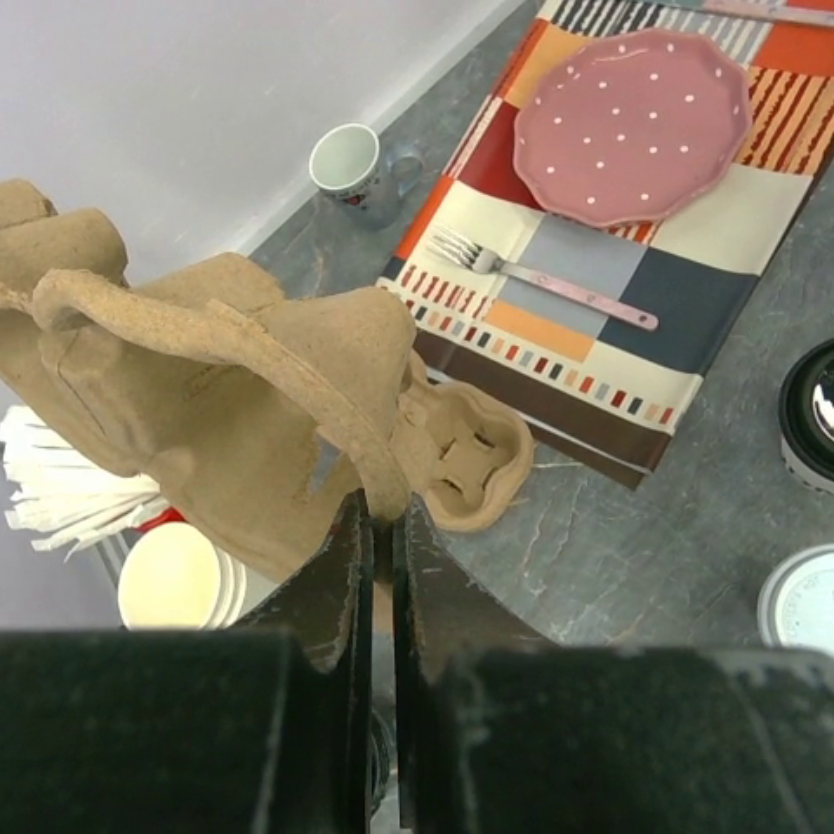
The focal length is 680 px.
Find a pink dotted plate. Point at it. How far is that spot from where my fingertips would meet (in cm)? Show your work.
Where the fingertips would meet: pixel (387, 504), depth: about 14.9 cm
Pink dotted plate: pixel (638, 122), depth: about 59.4 cm
Forward = object depth - fingertip depth = 59.4 - 14.9 = 44.5 cm
Right of the fingertips: about 21.5 cm
Down from the fingertips: about -27.9 cm
Distance = sqrt(forward^2 + right^2 + down^2) = sqrt(44.5^2 + 21.5^2 + (-27.9)^2) = 56.8 cm
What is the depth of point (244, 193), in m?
0.72
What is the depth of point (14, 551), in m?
0.66
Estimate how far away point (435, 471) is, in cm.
56.5
